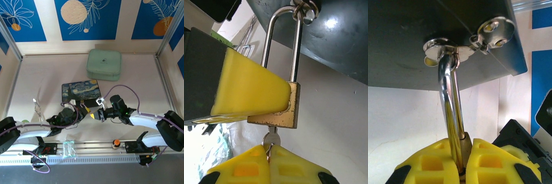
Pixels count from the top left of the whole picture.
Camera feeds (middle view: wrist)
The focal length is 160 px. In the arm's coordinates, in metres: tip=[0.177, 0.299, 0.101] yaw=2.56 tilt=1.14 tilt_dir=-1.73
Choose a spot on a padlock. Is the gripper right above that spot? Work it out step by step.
Padlock: at (290, 118)
Where the gripper would land: (331, 166)
Error right in the image ≈ 0.021 m, after correcting for the viewing angle (in raw pixels, the point is left of the landing spot)
Error up in the image ≈ 0.016 m
Image right, in the arm's axes = (cos(yaw), sin(yaw)) = (cos(2.56), sin(2.56)) = (-0.836, 0.549)
Image up, in the arm's axes = (-sin(yaw), cos(yaw)) = (-0.549, -0.836)
Move = error right · image right + error up · image up = 0.021 · (-0.836, 0.549) + 0.016 · (-0.549, -0.836) = (-0.026, -0.002) m
Target = tip + move = (0.177, 0.299) + (-0.026, -0.002) = (0.151, 0.297) m
Length of the move = √((-0.026)² + (-0.002)²) = 0.026 m
Lined up (within 0.02 m)? 0.026 ≥ 0.02, so no
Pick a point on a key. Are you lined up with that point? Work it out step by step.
Key: at (271, 139)
Where the gripper would land: (331, 166)
Error right in the image ≈ 0.006 m, after correcting for the viewing angle (in raw pixels, the point is left of the landing spot)
Error up in the image ≈ 0.007 m
Image right, in the arm's axes = (cos(yaw), sin(yaw)) = (cos(2.56), sin(2.56)) = (-0.836, 0.549)
Image up, in the arm's axes = (-sin(yaw), cos(yaw)) = (-0.549, -0.836)
Move = error right · image right + error up · image up = 0.006 · (-0.836, 0.549) + 0.007 · (-0.549, -0.836) = (-0.009, -0.003) m
Target = tip + move = (0.177, 0.299) + (-0.009, -0.003) = (0.168, 0.296) m
Length of the move = √((-0.009)² + (-0.003)²) = 0.009 m
Lined up (within 0.02 m)? 0.009 < 0.02, so yes
